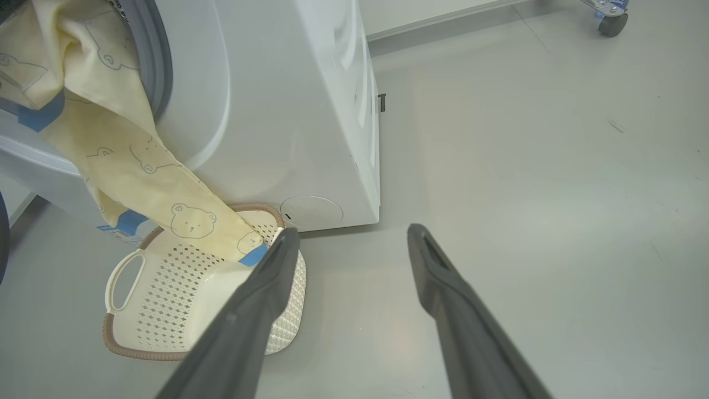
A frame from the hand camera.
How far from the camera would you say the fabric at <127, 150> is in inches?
13.4 in.
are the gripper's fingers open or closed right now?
open
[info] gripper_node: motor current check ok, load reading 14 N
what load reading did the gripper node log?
it logged a load reading of 14 N.
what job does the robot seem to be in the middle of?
it looks like it's moving laundry between the washing machine and the basket.
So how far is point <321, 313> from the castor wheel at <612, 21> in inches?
38.4 in.
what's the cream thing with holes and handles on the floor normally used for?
it's normally used for holding or carrying things like laundry.
